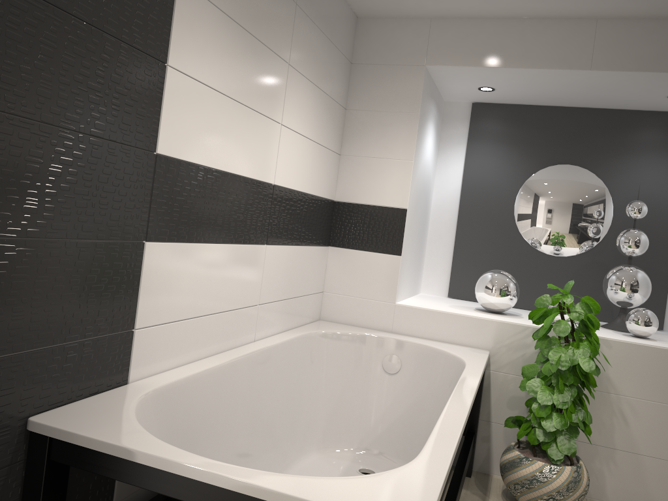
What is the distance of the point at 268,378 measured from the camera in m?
2.61

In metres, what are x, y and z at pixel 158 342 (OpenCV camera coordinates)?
(-0.59, 0.38, 1.95)

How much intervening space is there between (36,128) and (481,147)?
3.21 metres

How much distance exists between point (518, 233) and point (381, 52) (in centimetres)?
154

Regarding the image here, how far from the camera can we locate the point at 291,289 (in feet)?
9.95

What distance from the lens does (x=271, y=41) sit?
2.47 meters

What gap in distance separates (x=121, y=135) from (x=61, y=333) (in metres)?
0.57

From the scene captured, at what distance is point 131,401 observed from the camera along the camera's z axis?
1659mm

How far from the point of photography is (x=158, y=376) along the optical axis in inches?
76.0

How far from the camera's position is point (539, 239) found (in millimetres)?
3893

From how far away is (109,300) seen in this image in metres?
1.69

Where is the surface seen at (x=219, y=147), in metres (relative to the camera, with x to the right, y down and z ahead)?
(-0.43, -0.31, 2.17)

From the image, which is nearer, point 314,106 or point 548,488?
point 548,488

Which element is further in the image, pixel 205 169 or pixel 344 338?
pixel 344 338

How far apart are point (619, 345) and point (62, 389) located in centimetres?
265

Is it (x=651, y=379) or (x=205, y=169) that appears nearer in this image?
(x=205, y=169)

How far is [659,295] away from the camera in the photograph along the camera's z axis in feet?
12.1

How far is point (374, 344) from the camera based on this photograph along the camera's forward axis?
10.6 feet

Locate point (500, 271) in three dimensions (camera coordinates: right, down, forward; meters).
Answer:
(1.00, 0.24, 3.50)

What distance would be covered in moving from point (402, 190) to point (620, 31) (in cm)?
142

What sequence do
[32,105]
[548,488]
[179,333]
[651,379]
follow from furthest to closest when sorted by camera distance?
[651,379] > [548,488] > [179,333] > [32,105]

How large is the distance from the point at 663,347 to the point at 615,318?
538mm

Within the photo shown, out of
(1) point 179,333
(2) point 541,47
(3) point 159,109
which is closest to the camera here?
(3) point 159,109
